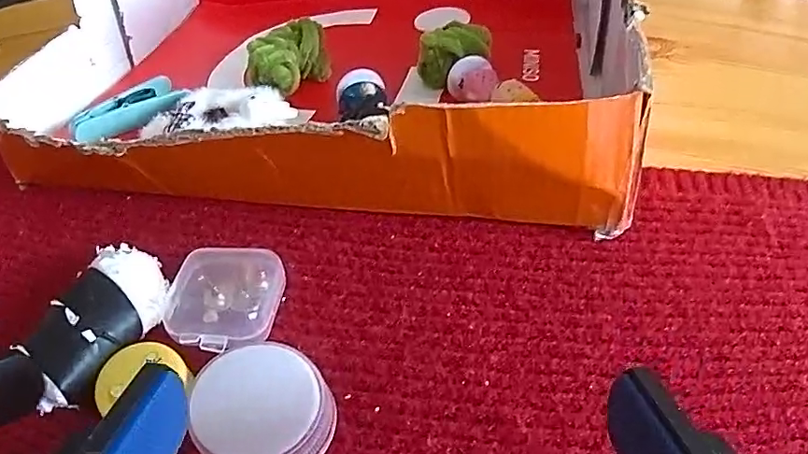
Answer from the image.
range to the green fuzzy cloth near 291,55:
25.9 cm
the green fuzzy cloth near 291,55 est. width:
4.2 cm
